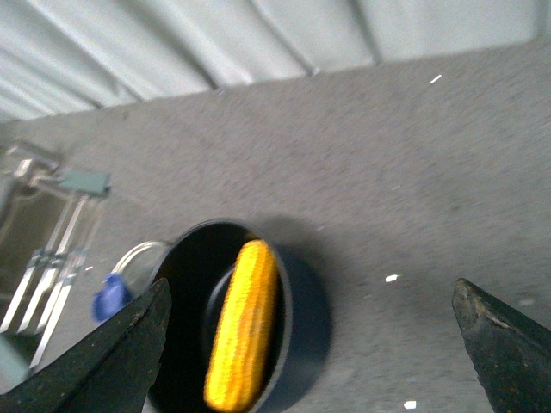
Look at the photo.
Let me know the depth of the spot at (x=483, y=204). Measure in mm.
~273 mm

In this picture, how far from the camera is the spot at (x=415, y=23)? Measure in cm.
~32.4 cm

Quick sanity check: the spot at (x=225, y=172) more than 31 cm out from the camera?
yes

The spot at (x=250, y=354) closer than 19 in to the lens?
yes

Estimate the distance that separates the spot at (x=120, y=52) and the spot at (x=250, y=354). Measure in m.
~0.476 m

